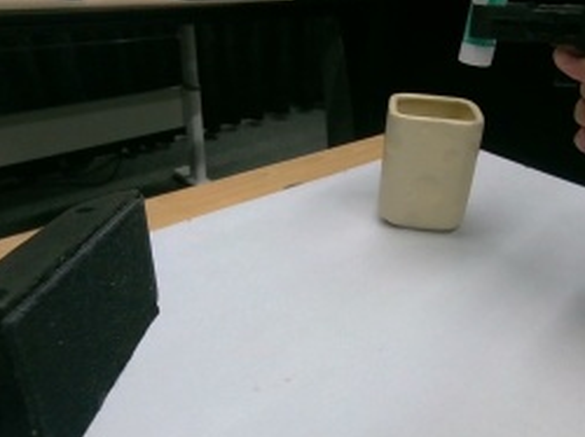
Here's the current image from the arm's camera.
Is the cup's pixel x-coordinate greater than half the image width?
yes

In a left-to-right mirrored copy of this picture, which half holds the cup: right or left?
left

